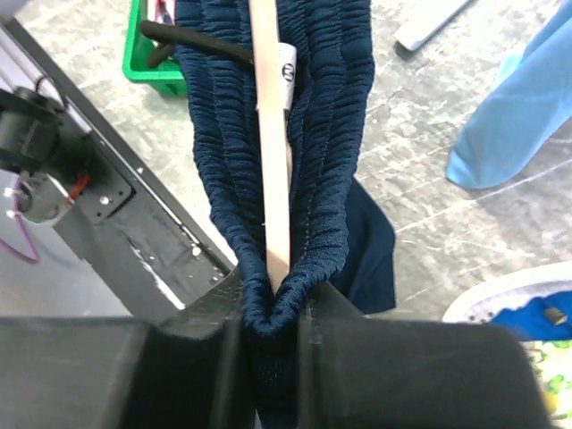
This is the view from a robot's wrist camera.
measured depth of pixel (218,94) - 0.128 m.
pixel (418,309) or the shorts at (326,134) farther away - Pixel (418,309).
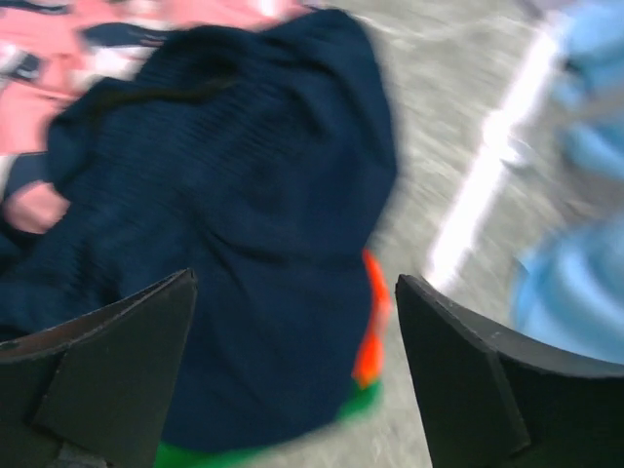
measured depth of the shorts at (235,195) - 0.230 m.
pixel (160,61) or pixel (460,258) farther away - Pixel (460,258).
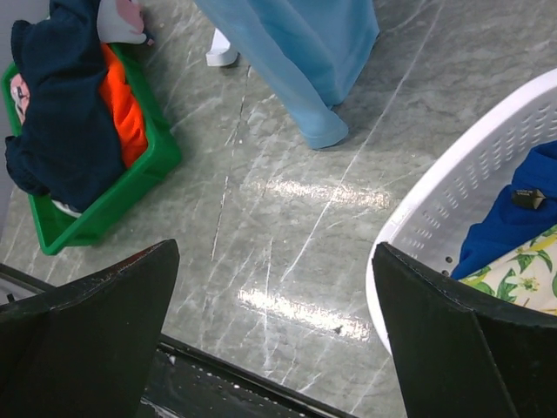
measured depth of the green bin at (114,205) - 0.451 m.
pixel (457,398) or pixel (62,104) farther away - Pixel (62,104).
